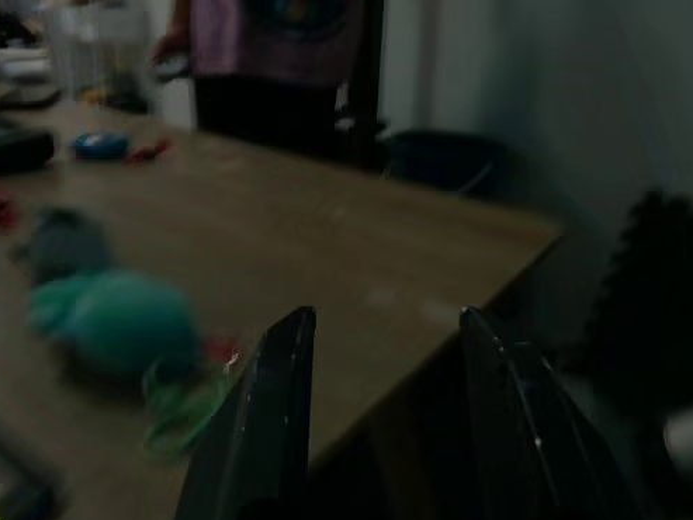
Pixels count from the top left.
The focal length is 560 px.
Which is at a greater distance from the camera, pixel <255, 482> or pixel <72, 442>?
pixel <72, 442>
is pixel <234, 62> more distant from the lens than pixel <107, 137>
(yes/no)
yes
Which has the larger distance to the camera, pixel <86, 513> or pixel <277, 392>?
pixel <86, 513>
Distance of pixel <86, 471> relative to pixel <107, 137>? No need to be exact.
63 cm
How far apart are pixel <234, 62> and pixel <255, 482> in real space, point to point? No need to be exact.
116 cm
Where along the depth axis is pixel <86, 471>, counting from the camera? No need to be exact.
29 cm
